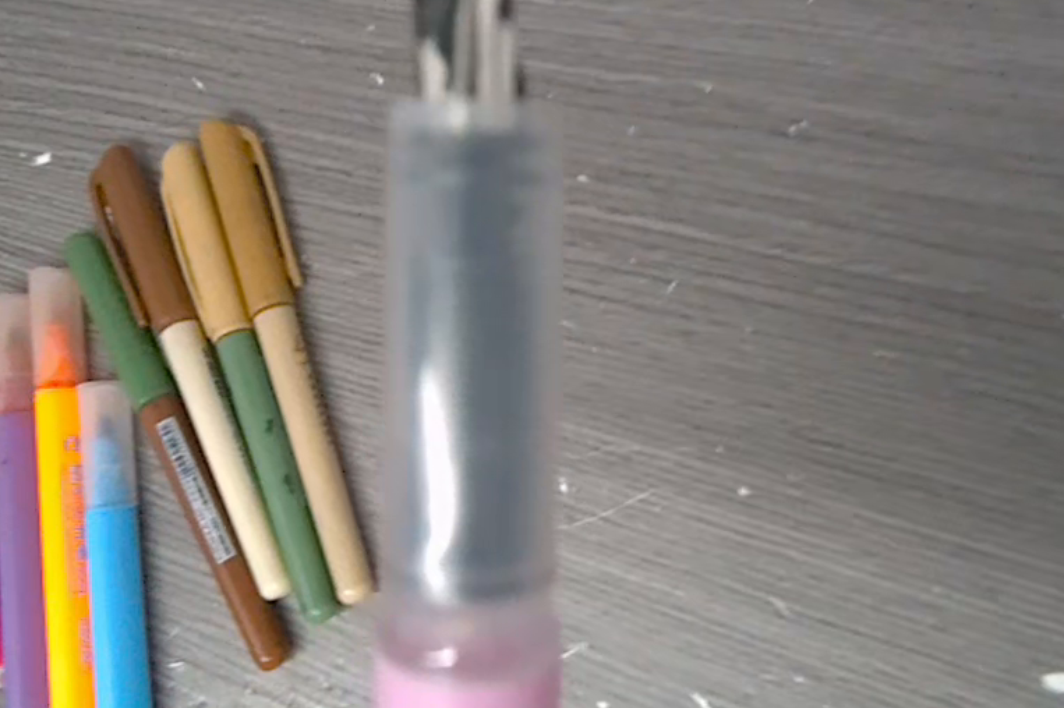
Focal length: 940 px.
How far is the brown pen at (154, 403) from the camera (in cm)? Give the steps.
Real size: about 13.6 cm
Endpoints: (78, 232), (272, 669)
Size in the image = sqrt((272 - 78)^2 + (669 - 232)^2) = 478 px
Depth = focal length * real size / size in the image = 940 * 13.6 / 478 = 26.7 cm
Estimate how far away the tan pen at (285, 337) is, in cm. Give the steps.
Real size: about 13.6 cm
Endpoints: (225, 121), (360, 603)
Size in the image = sqrt((360 - 225)^2 + (603 - 121)^2) = 501 px
Depth = focal length * real size / size in the image = 940 * 13.6 / 501 = 25.5 cm
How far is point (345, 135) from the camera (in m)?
0.275
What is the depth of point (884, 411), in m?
0.222
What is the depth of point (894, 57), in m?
0.229
